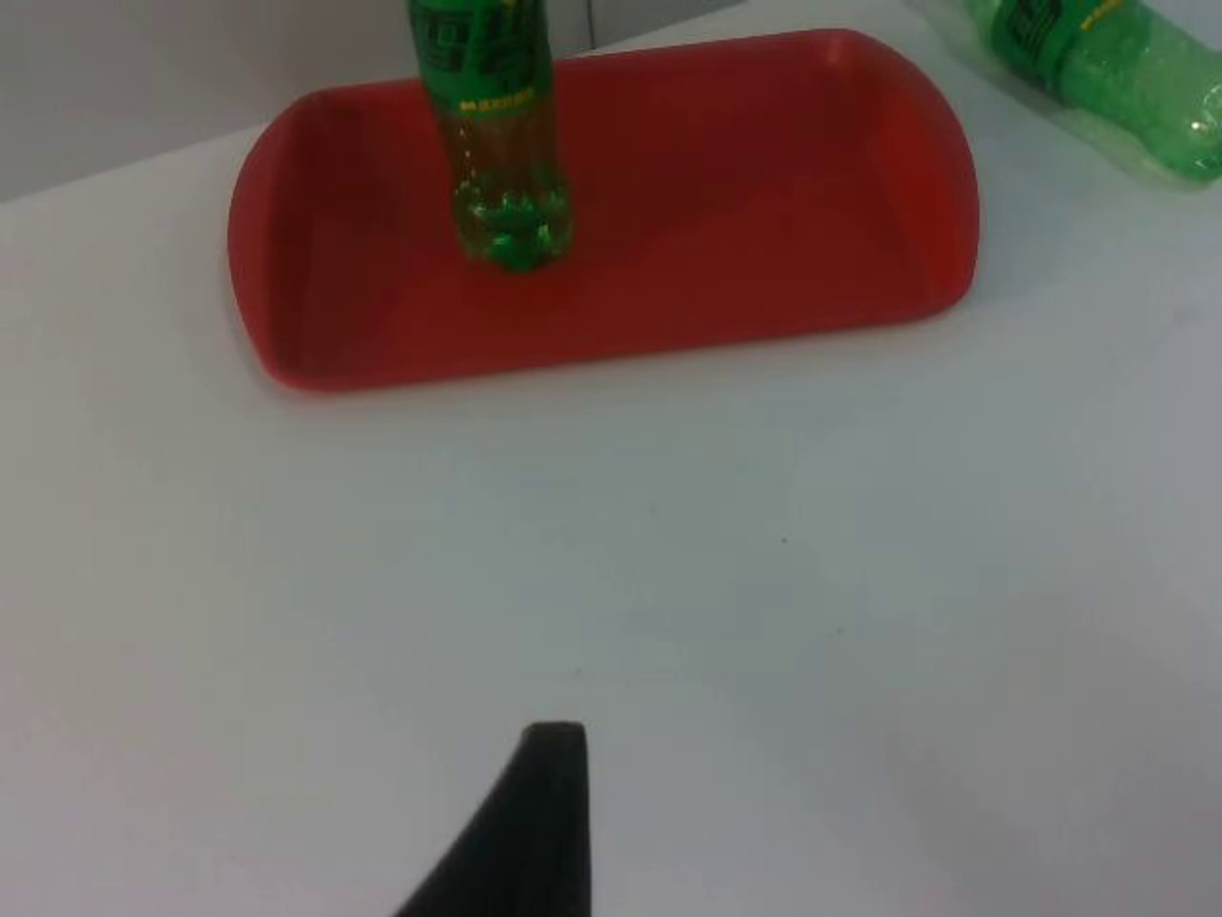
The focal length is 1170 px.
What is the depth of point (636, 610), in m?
0.478
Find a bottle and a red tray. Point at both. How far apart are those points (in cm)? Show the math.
Bottle: at (482, 48), depth ≈ 51.2 cm
Red tray: at (774, 186), depth ≈ 64.8 cm
Offset across the image ≈ 14.7 cm
Depth offset = 64.8 - 51.2 = 13.6 cm
Straight-line distance = √(offset across the image² + depth offset²) = √(14.7² + 13.6²) = 20.0 cm
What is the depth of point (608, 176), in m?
0.663
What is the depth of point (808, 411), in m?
0.542
